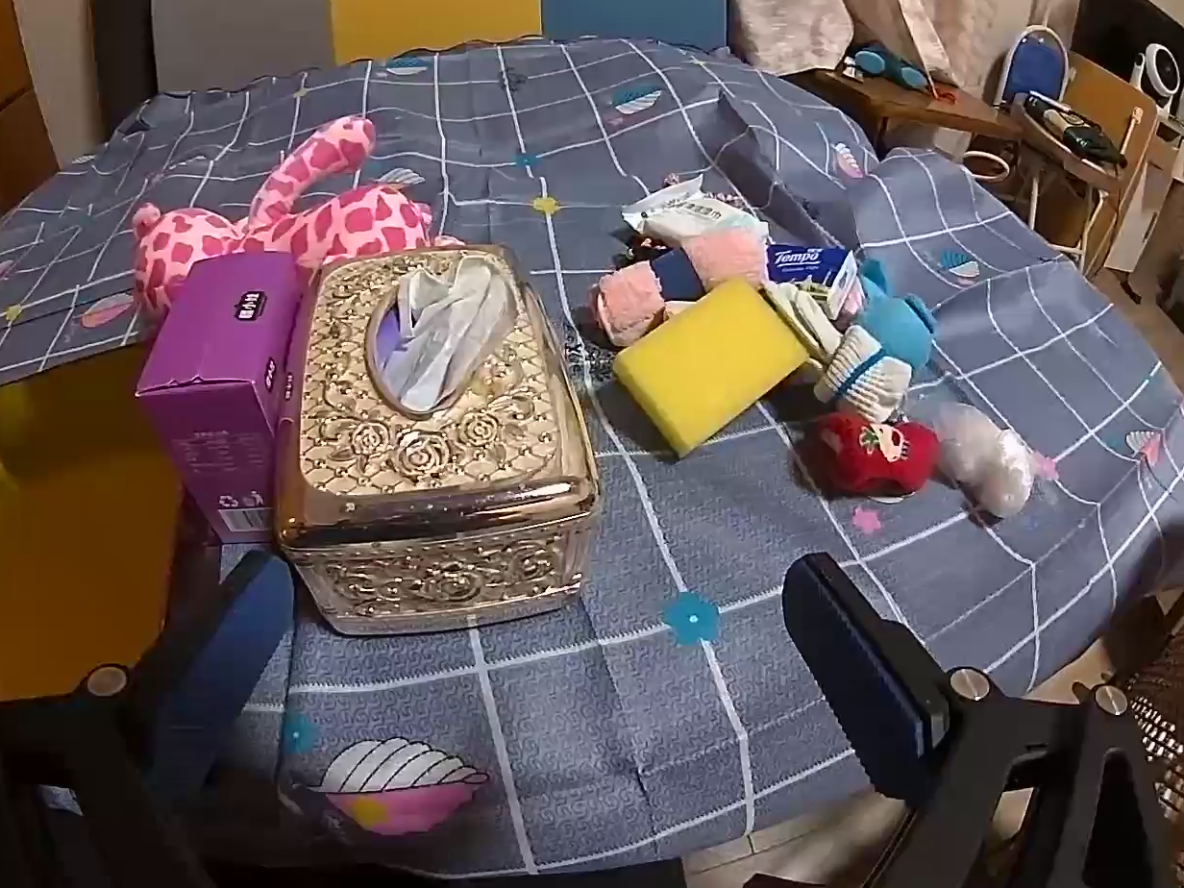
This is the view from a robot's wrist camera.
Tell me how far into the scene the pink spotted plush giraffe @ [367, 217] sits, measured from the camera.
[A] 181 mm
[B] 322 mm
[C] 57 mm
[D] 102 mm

B

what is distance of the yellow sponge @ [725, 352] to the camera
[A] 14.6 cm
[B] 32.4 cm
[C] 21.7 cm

B

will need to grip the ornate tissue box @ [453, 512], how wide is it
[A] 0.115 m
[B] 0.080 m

A

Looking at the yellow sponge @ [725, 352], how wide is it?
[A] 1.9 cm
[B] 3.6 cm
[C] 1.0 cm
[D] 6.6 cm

D

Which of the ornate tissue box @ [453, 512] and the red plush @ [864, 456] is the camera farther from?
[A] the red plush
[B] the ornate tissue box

A

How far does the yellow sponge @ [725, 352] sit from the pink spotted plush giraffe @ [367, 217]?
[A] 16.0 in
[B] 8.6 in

B

